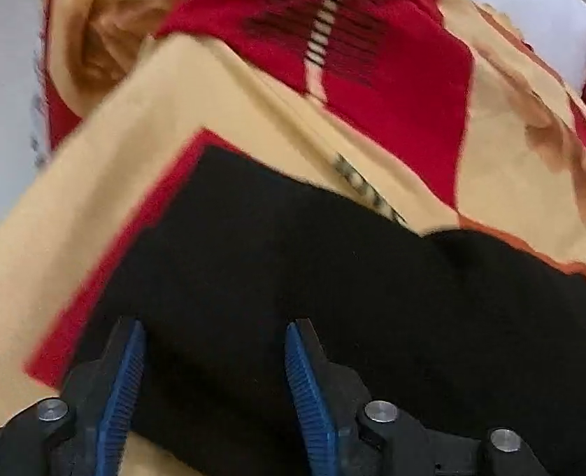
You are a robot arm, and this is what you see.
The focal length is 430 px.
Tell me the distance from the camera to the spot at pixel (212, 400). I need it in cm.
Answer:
about 14 cm
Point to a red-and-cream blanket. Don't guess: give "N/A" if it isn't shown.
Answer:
(358, 73)
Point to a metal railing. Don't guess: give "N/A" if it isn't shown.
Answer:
N/A
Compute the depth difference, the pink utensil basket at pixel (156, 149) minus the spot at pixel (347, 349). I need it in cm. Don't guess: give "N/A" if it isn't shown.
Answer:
N/A
